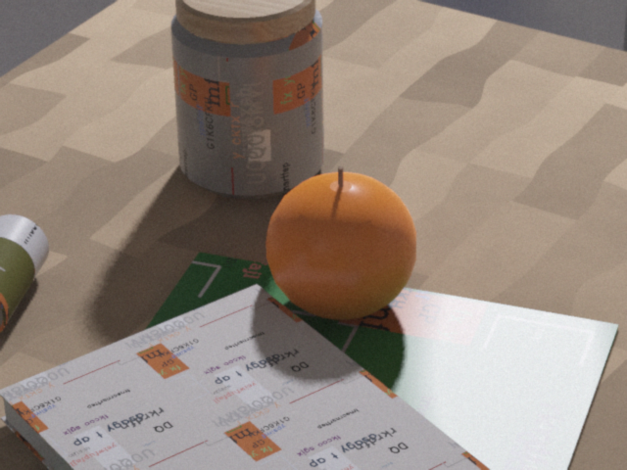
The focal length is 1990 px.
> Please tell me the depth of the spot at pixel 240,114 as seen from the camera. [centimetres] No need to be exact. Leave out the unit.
102
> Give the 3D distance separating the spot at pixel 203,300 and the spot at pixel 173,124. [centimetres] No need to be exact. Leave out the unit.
18
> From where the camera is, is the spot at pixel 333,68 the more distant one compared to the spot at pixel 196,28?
Yes.
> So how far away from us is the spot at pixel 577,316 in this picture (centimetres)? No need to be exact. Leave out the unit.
96
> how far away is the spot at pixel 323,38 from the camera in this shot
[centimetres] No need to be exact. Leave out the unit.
121
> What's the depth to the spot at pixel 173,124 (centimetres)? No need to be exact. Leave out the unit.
112
